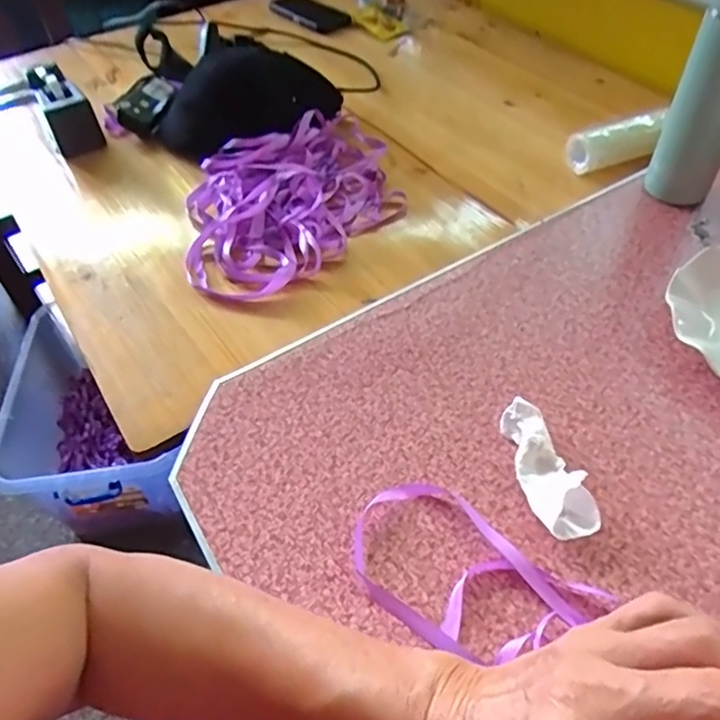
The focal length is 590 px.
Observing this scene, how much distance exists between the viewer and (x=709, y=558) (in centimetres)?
39.3

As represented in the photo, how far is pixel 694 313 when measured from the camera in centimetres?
51.3

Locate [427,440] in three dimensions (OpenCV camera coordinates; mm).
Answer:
(53, 63, 460)

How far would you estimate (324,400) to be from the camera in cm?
48.9

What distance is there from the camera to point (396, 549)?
40.7cm

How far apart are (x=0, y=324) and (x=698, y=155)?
5.240 feet

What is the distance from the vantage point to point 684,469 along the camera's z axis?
43.5cm

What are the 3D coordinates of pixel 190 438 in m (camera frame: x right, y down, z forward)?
(-0.135, 0.063, 0.471)

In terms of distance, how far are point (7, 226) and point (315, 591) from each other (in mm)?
1060

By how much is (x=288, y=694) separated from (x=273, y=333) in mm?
347

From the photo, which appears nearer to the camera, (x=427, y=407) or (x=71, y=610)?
(x=71, y=610)

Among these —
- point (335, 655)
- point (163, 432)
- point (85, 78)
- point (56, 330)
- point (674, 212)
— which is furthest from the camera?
point (56, 330)

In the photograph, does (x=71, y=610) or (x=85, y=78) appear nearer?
(x=71, y=610)

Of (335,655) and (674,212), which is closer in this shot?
(335,655)

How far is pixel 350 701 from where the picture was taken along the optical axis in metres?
0.272

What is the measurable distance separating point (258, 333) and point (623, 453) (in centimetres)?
33.9

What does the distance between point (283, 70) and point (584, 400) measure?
50.6 cm

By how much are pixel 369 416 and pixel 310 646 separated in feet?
0.682

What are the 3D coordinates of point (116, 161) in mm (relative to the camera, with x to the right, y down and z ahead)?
(-315, -258, 767)

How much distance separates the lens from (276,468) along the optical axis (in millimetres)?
451

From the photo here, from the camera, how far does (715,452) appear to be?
44.3 centimetres

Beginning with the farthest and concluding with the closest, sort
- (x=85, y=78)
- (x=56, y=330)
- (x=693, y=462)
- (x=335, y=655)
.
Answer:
(x=56, y=330)
(x=85, y=78)
(x=693, y=462)
(x=335, y=655)

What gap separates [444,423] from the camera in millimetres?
469
